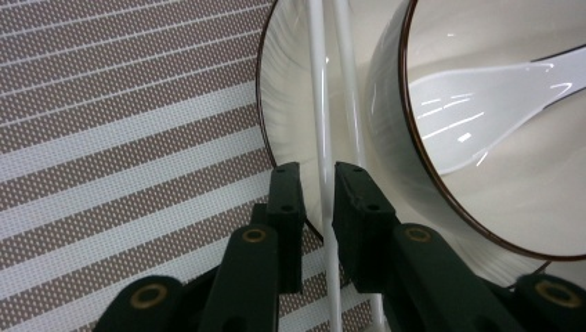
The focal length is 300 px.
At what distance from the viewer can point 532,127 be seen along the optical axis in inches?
5.69

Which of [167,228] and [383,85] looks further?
[167,228]

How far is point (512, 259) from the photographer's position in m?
0.134

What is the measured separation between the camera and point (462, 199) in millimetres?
142

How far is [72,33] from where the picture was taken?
136mm

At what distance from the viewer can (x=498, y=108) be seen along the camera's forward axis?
12.4cm

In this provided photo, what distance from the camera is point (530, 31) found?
5.24 inches

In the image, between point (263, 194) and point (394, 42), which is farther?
point (263, 194)

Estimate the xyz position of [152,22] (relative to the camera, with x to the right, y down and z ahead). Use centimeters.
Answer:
(-6.8, -6.9, 14.4)

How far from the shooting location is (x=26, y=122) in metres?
0.128

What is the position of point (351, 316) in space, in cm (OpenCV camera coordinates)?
(2.9, 7.4, 14.8)

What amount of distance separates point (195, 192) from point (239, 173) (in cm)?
2.2

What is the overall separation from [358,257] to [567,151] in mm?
123

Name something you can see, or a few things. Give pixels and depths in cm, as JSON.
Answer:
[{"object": "plate", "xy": [281, 116], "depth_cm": 13.2}, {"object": "bowl", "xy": [499, 139], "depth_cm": 12.6}]

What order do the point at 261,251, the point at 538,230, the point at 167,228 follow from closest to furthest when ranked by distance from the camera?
the point at 261,251 < the point at 538,230 < the point at 167,228

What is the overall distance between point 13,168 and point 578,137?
0.800 feet

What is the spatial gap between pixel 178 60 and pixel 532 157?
0.176 m

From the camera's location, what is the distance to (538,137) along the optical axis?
143 millimetres
